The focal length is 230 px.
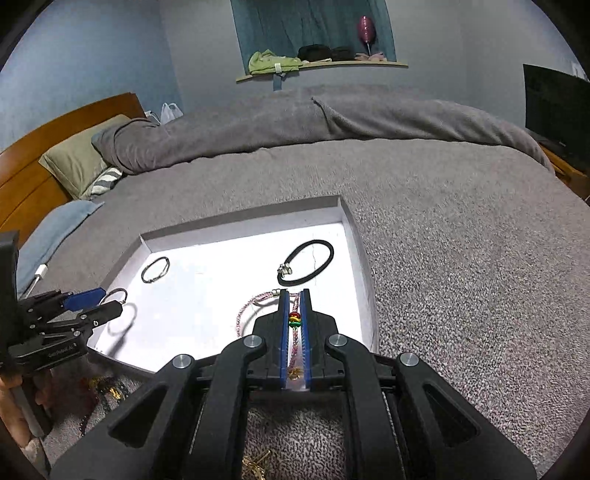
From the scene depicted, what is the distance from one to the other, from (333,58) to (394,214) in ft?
7.095

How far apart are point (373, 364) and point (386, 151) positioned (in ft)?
1.581

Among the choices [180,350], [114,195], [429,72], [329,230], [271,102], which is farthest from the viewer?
[429,72]

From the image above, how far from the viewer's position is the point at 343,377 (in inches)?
2.39

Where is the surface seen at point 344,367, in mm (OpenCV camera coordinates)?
(17, 40, 64)

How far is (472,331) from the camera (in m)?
0.119

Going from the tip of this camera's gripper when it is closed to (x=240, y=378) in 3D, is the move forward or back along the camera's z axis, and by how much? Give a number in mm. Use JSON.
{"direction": "back", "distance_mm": 72}

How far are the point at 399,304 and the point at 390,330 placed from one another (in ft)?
0.082

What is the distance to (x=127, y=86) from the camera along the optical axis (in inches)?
44.59

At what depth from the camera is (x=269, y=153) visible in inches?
22.38

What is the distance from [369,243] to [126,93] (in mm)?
1960

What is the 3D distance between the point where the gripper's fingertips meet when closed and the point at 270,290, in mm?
72

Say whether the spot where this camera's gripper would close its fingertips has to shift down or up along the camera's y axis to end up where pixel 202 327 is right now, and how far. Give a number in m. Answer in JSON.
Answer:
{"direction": "down", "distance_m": 0.038}

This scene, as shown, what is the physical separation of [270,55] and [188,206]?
228.0 centimetres

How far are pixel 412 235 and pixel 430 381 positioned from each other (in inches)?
7.74

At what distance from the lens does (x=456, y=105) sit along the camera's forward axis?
455mm

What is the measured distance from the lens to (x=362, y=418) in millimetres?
41

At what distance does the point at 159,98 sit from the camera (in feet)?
4.963

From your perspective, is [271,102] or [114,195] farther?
[271,102]

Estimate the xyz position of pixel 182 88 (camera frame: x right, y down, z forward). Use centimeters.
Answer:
(-114.2, -161.1, 176.9)

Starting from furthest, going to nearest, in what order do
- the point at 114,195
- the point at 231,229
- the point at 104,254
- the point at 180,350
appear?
1. the point at 114,195
2. the point at 104,254
3. the point at 231,229
4. the point at 180,350

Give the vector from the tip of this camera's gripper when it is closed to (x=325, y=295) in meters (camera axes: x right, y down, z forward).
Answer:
(0.026, 0.007, 0.052)

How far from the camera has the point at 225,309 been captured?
0.630 ft

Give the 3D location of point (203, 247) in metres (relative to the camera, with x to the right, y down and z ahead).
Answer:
(-0.115, 0.006, 0.279)

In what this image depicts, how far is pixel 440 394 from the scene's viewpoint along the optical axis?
0.044m

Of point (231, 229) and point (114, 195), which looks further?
point (114, 195)

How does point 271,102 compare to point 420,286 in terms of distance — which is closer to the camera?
point 420,286
